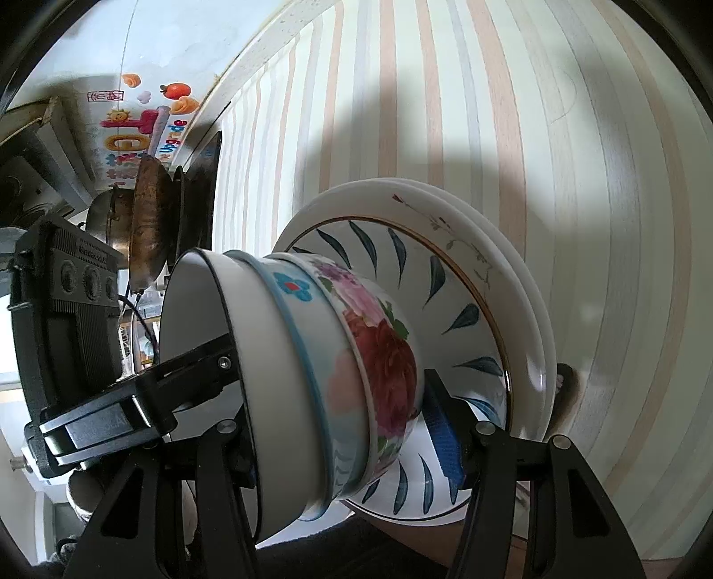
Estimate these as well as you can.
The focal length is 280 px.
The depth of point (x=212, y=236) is 16.4in.
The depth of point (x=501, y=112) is 4.0in.
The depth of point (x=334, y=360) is 3.1in.
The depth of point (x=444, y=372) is 4.7in.
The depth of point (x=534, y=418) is 3.5in.
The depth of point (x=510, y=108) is 3.9in.
